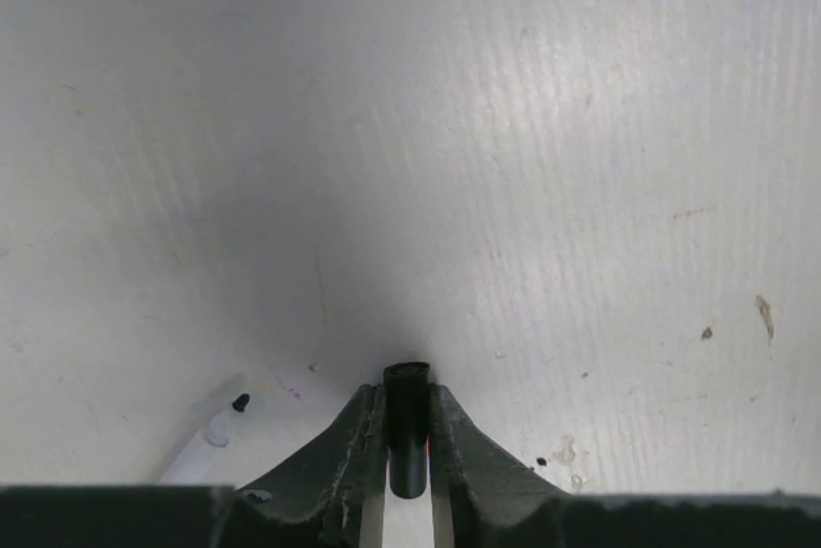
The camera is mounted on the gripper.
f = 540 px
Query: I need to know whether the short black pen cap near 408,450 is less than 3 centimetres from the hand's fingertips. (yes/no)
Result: Yes.
